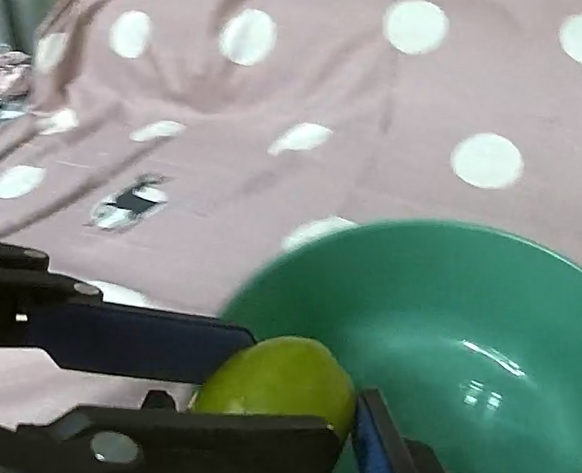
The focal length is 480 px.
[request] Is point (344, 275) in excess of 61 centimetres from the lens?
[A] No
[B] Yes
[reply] A
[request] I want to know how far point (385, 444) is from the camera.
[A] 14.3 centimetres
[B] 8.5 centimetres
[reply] B
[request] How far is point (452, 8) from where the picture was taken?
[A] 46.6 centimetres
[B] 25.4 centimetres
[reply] A
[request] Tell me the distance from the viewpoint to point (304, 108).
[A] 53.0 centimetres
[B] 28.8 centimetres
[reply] A
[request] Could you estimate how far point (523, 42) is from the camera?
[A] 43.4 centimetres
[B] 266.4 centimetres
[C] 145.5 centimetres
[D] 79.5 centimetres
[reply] A
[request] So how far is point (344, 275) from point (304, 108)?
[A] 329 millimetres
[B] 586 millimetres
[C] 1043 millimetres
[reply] A
